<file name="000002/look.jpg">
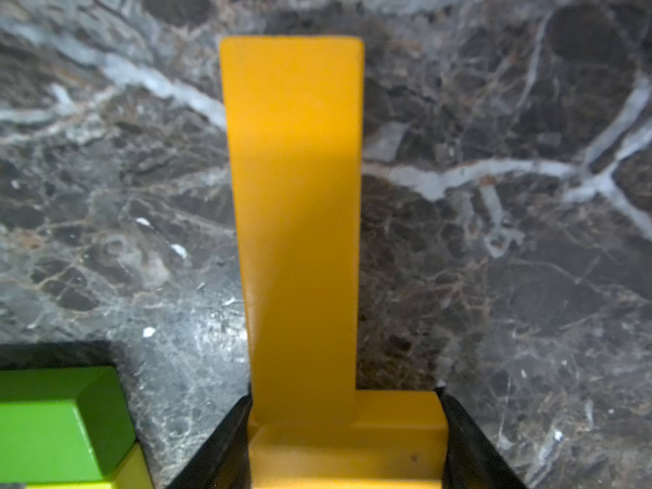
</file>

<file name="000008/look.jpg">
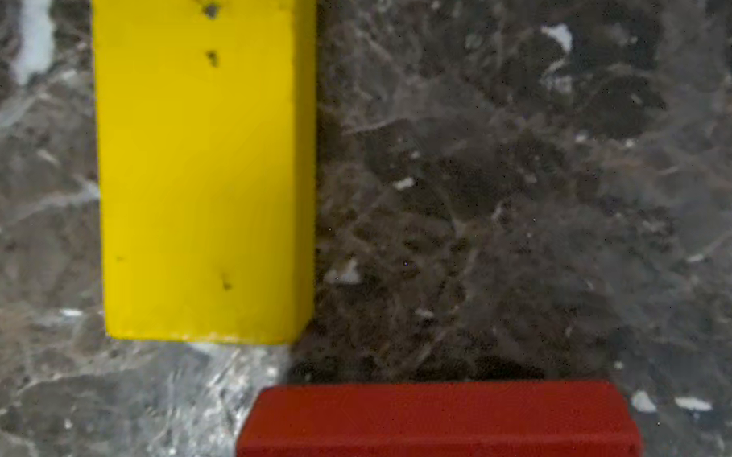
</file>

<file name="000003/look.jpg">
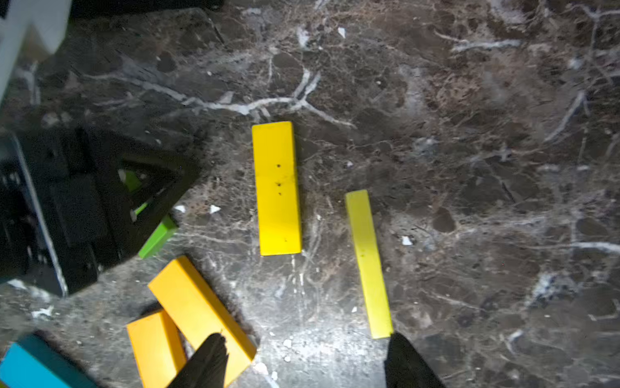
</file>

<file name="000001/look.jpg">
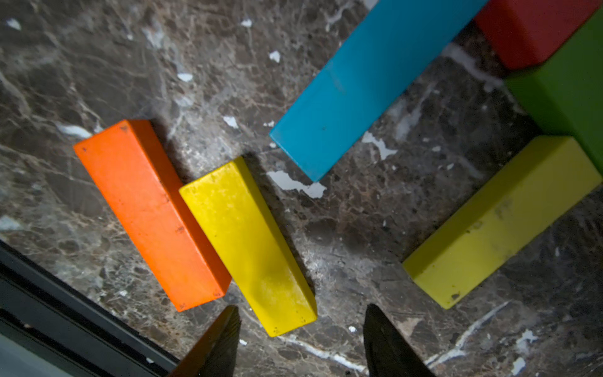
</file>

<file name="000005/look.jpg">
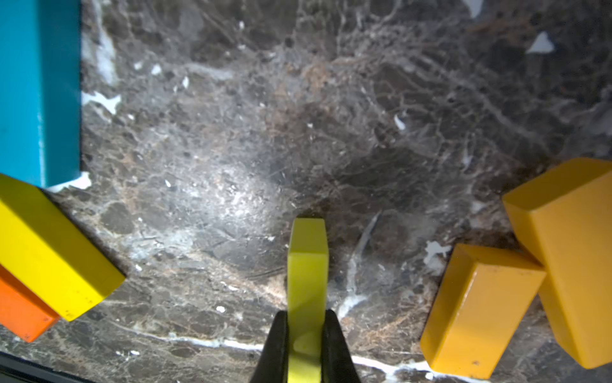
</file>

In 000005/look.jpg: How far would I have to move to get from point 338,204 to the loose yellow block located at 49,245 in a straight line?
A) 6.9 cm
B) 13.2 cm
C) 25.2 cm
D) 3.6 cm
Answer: B) 13.2 cm
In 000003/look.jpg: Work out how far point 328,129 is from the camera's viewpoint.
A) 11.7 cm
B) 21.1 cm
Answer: B) 21.1 cm
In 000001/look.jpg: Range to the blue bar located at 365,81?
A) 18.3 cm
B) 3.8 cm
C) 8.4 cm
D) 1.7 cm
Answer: C) 8.4 cm
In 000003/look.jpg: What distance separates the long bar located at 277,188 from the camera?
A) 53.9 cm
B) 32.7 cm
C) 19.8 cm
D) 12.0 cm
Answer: C) 19.8 cm
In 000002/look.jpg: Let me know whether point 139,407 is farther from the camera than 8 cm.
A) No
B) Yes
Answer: B) Yes
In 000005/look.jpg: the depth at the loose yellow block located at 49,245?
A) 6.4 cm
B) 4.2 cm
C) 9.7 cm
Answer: C) 9.7 cm
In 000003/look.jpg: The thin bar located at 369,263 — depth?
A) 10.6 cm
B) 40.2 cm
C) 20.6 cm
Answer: C) 20.6 cm
